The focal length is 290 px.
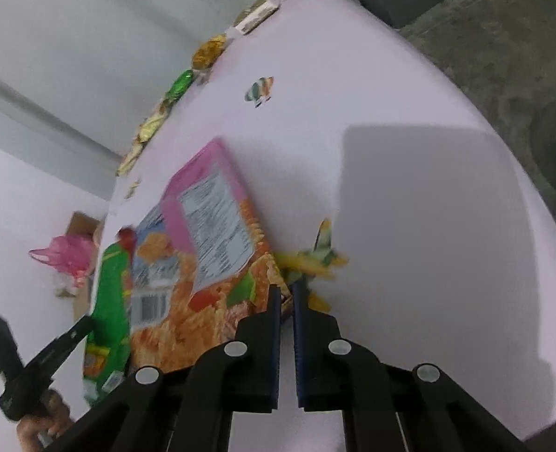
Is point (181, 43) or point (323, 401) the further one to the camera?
point (181, 43)

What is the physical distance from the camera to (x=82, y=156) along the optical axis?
3.864ft

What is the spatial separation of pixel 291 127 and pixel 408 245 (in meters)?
0.127

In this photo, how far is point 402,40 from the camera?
171 millimetres

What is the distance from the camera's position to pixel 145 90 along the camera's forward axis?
951mm

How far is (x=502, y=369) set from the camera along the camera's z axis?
71 millimetres

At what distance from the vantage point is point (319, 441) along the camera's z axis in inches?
4.20

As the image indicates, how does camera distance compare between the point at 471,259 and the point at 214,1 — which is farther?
the point at 214,1

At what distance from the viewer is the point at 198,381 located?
0.214 ft

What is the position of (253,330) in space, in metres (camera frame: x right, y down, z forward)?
(-0.008, 0.035, 0.092)

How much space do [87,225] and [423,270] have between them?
1.630 meters

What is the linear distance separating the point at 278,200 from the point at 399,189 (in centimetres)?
8.0

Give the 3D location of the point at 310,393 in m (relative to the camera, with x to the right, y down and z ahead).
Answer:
(0.008, 0.044, 0.067)

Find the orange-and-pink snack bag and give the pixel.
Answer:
(212, 269)

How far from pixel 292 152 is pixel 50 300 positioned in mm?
1861

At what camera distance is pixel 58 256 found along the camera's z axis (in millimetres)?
1186

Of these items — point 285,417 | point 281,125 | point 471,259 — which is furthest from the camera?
point 281,125

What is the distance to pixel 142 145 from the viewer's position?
19.91 inches
